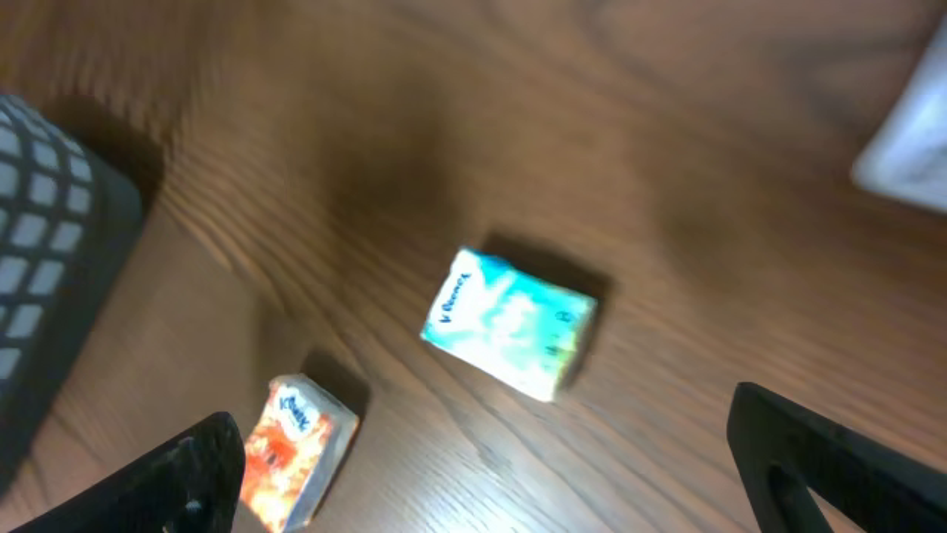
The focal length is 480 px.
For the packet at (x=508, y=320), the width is 1.9 inches.
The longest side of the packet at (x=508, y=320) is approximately 2.8 inches.
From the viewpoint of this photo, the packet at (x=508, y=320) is 8.8 inches away.
